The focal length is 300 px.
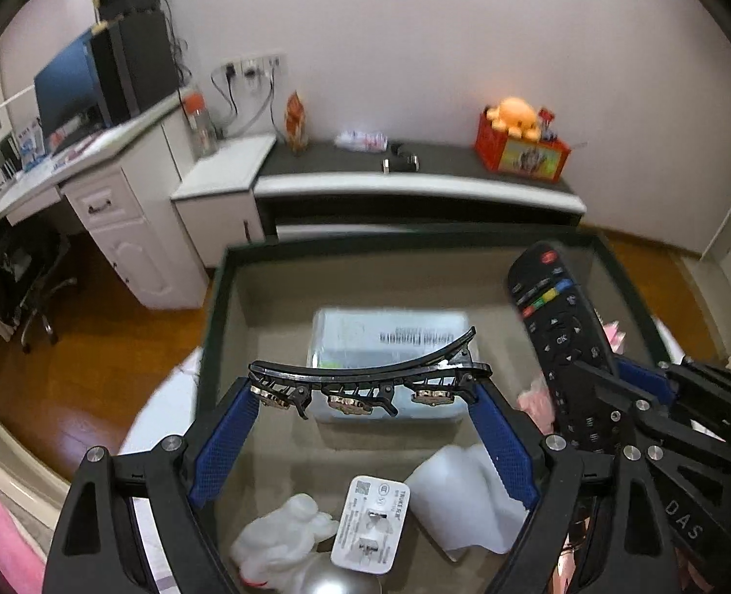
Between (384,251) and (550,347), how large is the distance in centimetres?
10.9

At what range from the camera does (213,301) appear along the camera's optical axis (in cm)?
13.9

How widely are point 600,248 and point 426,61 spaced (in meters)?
1.00

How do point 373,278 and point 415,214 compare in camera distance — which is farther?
point 415,214

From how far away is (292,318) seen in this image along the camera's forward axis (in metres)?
0.20

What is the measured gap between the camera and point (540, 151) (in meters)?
0.85

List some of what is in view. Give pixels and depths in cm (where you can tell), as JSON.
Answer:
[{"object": "white figurine", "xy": [285, 529], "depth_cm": 8.6}, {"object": "white plug adapter", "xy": [370, 529], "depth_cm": 8.4}, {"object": "long black hair clip", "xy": [368, 376], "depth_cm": 10.4}, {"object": "white pouch", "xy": [465, 500], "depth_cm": 9.0}, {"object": "dark-rimmed storage box", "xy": [222, 291], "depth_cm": 15.0}, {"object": "clear plastic container", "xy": [387, 349]}]

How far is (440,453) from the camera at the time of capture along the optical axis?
110 millimetres

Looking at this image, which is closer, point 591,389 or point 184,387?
point 591,389

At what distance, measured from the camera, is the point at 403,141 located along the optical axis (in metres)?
1.05

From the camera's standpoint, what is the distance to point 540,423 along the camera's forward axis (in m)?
0.13

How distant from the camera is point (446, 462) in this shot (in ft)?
0.34

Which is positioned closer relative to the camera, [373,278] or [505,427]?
[505,427]

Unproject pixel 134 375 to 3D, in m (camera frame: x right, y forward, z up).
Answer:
(-0.880, 0.864, -0.297)

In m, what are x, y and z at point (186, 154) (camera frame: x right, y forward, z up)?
(-0.643, 0.849, 0.514)

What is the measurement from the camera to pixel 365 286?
195 mm

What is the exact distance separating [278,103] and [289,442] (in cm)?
114.8

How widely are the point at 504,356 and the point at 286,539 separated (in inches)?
6.49
